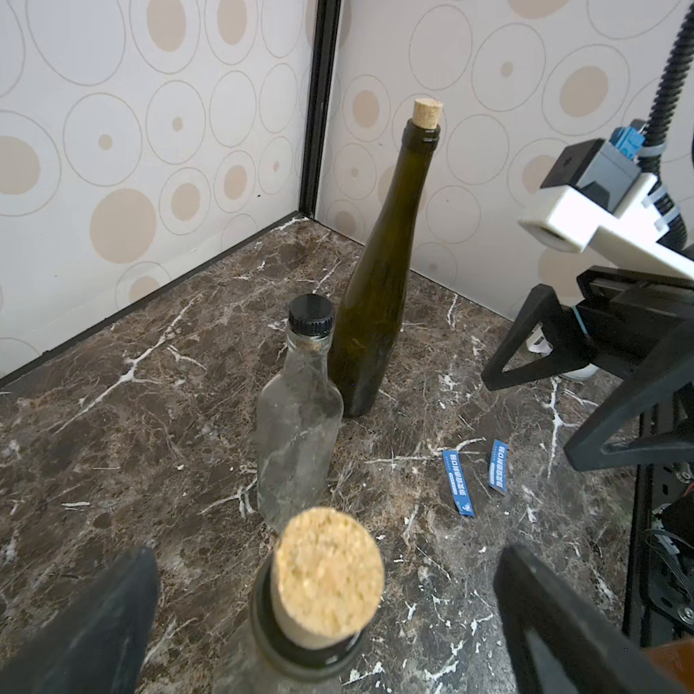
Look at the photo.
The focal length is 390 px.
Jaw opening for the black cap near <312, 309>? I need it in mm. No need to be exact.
26 mm

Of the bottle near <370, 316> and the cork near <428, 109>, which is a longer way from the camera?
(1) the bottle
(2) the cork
1

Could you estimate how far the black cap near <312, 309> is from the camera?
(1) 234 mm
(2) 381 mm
1

